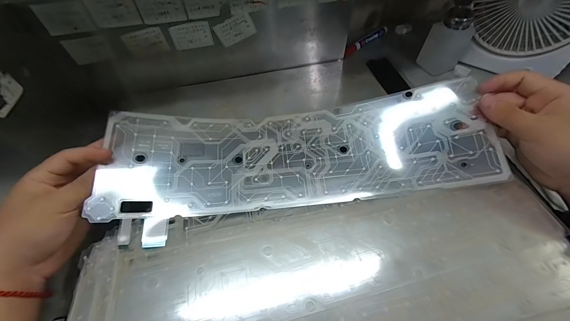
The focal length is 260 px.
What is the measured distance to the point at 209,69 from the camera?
0.450 meters

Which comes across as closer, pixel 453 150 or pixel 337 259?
pixel 337 259

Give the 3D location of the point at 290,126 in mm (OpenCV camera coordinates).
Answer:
(7, -43, 324)

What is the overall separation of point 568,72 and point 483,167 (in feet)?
1.506

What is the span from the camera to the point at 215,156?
0.303 metres

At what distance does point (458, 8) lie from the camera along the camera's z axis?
0.425m

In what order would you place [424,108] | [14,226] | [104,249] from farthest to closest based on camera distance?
[424,108]
[104,249]
[14,226]

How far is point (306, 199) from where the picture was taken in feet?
0.912

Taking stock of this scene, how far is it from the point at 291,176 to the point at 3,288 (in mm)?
267

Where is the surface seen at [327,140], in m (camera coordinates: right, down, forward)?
(0.051, -0.024, 0.311)

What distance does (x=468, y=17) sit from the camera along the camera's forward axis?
1.361 ft

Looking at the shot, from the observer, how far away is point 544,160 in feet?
0.825

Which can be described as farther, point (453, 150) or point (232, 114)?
point (232, 114)

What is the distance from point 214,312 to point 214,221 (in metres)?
0.084

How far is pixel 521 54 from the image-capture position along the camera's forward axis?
0.444 m

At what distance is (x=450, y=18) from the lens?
42.5 cm

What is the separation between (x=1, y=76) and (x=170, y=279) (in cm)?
31.1

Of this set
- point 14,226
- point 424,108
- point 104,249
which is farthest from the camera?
point 424,108

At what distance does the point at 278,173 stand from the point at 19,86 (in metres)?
0.338

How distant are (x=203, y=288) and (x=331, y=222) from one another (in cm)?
13.4

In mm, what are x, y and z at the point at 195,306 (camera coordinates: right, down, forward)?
(-76, 124, 219)

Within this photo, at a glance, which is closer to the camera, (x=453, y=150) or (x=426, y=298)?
(x=426, y=298)

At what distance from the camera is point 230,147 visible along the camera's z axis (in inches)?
12.20
